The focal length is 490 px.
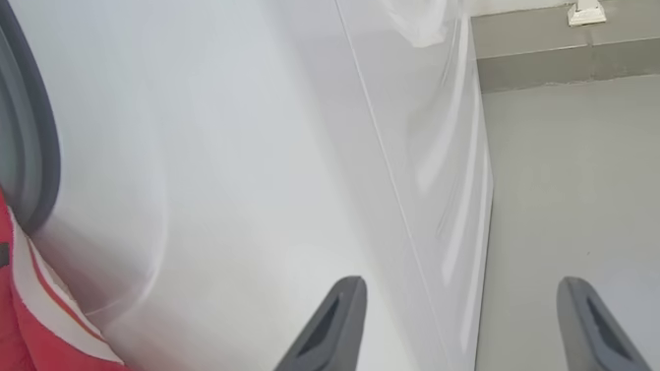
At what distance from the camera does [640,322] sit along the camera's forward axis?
411 millimetres

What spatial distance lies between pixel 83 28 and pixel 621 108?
727 mm

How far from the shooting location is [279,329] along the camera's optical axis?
0.28m

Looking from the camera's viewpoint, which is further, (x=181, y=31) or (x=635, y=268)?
(x=635, y=268)

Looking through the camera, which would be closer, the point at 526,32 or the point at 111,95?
the point at 111,95

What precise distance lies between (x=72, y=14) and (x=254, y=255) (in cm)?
12.0

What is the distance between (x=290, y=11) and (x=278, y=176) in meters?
0.07

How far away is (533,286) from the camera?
489 millimetres

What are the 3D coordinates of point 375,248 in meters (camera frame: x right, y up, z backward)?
(0.021, -0.029, -0.222)

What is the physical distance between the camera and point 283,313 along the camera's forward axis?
26.7cm

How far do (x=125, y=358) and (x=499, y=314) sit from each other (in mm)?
336

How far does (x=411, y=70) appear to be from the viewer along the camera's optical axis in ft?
0.97

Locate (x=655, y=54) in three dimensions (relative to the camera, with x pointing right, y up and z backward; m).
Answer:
(0.526, 0.220, -0.696)

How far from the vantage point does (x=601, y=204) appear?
54.8 cm

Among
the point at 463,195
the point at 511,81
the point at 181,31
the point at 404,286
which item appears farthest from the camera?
the point at 511,81

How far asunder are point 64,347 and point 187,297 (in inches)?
3.09

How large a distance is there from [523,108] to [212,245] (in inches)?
26.37

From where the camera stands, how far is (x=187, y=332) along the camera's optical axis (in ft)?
1.01

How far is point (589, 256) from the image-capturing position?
1.622ft

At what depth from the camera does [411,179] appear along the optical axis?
28.2 centimetres

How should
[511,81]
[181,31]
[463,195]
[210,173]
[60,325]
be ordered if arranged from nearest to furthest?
[181,31]
[210,173]
[60,325]
[463,195]
[511,81]

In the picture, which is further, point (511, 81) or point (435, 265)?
point (511, 81)

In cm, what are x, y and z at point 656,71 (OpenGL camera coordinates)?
(53.9, 19.6, -71.0)
